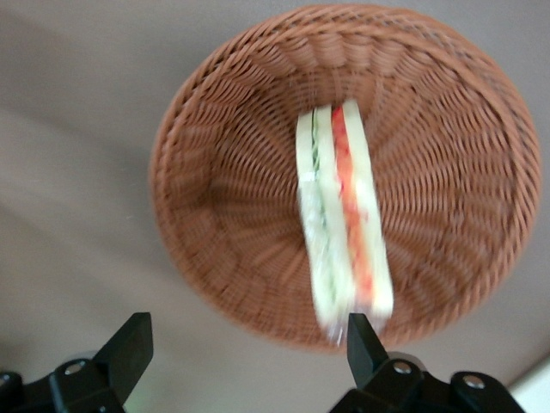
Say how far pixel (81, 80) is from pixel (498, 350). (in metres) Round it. 0.50m
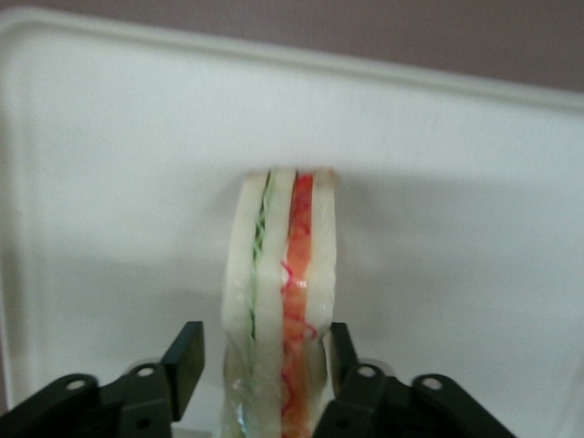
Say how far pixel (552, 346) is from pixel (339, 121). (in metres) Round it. 0.19m
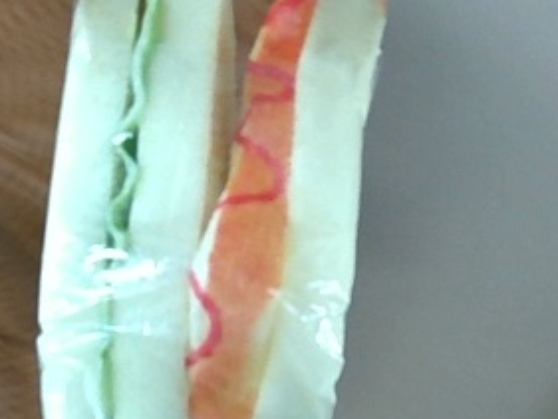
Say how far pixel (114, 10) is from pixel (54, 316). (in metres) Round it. 0.04m
